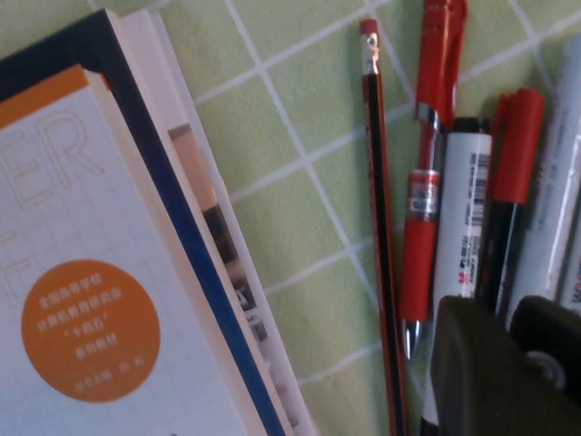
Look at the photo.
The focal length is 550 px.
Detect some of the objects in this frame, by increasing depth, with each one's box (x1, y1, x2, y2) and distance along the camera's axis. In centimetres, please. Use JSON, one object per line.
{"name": "white book", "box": [0, 66, 266, 436], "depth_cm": 19.6}
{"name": "white marker", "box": [422, 118, 492, 428], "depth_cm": 20.1}
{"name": "red pen", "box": [399, 0, 468, 359], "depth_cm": 20.3}
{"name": "black marker red cap", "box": [492, 89, 545, 203], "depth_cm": 20.4}
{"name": "white marker", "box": [507, 35, 581, 327], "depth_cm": 20.5}
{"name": "dark blue book", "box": [0, 11, 289, 436], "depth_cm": 20.5}
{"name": "white marker", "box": [560, 214, 581, 315], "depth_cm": 20.6}
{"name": "white book", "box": [105, 11, 294, 435], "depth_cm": 20.9}
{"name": "black and red pencil", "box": [359, 19, 408, 436], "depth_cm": 21.9}
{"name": "white book", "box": [123, 10, 319, 436], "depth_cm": 21.9}

